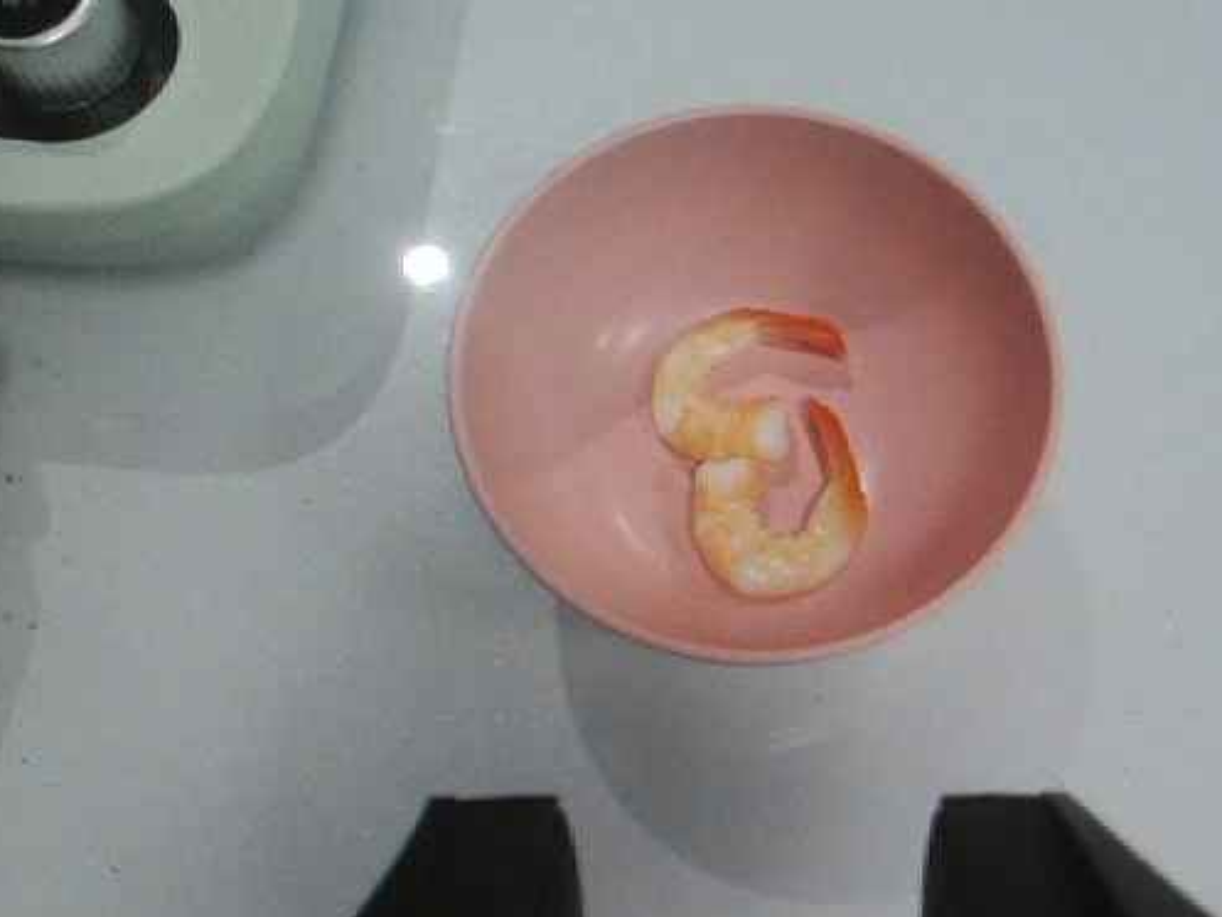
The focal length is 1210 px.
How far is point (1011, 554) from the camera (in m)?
0.320
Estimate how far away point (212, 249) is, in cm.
31.2
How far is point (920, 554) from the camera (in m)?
0.285
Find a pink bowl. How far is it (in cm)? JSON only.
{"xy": [694, 215], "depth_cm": 30.4}
